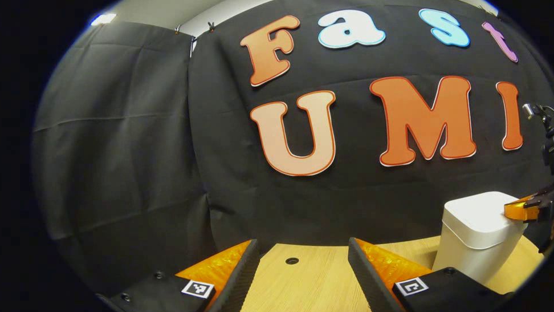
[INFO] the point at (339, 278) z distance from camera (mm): 455
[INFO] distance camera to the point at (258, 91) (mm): 750
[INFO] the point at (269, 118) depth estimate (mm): 734
